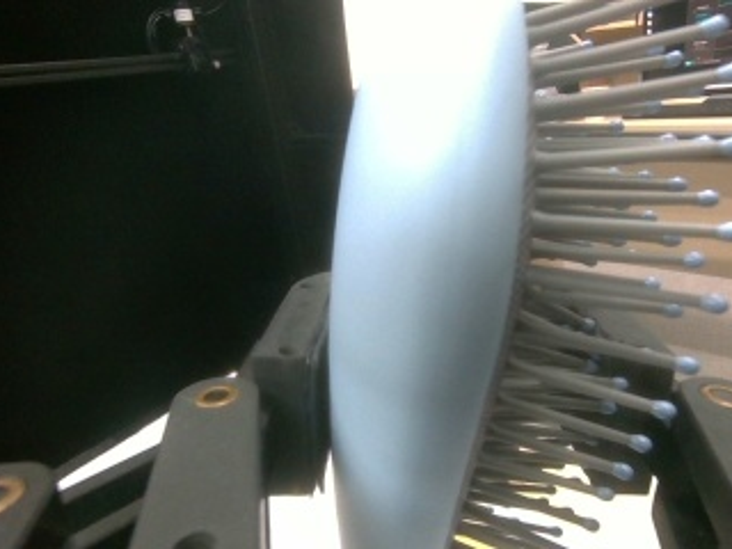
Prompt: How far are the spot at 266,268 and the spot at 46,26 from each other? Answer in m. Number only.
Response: 0.78

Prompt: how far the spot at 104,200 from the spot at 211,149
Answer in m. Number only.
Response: 0.31

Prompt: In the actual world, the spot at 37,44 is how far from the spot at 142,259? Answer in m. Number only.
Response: 0.51

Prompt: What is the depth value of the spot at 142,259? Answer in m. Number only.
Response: 1.29

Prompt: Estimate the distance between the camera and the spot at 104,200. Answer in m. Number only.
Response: 1.20

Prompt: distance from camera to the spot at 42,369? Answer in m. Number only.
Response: 1.15

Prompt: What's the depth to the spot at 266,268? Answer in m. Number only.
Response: 1.55

